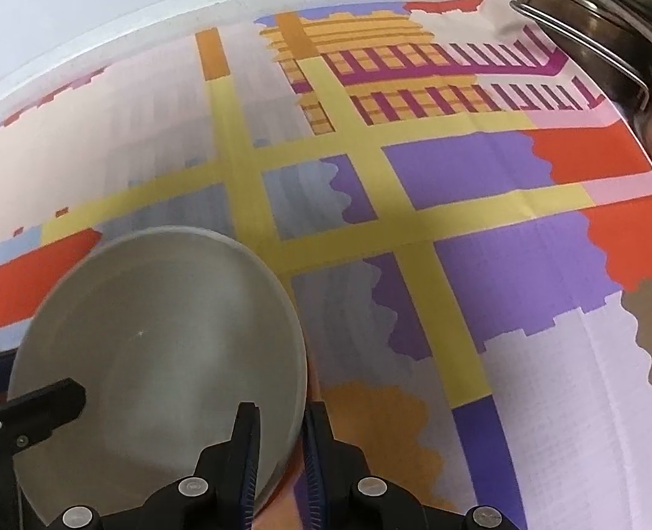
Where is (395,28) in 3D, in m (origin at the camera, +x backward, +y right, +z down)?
(-0.339, 0.078, -0.246)

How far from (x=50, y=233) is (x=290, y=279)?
0.188 metres

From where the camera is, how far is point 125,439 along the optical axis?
13.6 cm

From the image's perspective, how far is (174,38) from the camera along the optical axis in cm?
33.0

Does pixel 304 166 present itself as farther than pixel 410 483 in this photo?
Yes

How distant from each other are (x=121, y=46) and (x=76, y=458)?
0.389 metres

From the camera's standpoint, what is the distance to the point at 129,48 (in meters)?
0.319

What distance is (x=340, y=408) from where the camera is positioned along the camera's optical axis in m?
0.172

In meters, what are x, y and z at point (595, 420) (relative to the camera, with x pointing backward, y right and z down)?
(-0.162, 0.155, 0.079)

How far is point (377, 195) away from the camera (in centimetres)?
23.2

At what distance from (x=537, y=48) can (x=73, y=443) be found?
49.6 cm

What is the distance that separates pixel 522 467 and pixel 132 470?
18.4cm

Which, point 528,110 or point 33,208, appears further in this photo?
point 528,110

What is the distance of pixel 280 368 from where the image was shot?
0.427ft

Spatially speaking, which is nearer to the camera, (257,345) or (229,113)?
(257,345)

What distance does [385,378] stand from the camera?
7.02 inches

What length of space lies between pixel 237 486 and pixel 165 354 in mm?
97

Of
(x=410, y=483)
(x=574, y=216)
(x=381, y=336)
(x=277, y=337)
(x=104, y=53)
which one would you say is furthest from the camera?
(x=104, y=53)

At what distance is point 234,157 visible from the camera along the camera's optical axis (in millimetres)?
253

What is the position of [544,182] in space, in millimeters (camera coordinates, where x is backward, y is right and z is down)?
(-241, 159, -63)

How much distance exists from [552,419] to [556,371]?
0.027 meters

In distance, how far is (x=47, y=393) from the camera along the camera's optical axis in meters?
0.104

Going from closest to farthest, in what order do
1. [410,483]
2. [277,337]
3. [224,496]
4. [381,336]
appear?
[224,496]
[277,337]
[410,483]
[381,336]
